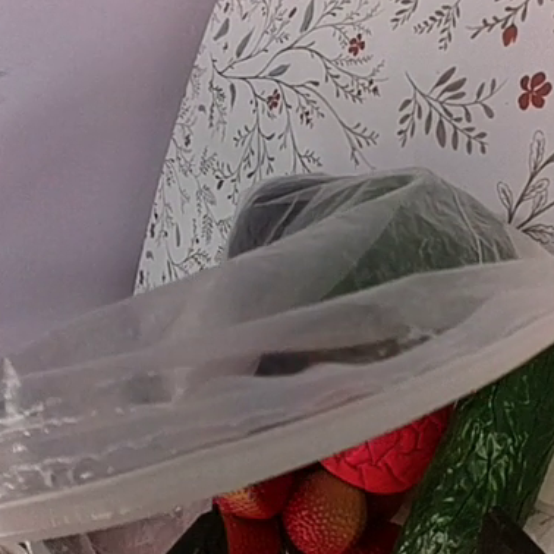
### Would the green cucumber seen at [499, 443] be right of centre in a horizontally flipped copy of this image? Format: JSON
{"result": "no"}

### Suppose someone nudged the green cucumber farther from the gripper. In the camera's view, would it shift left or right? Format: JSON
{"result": "right"}

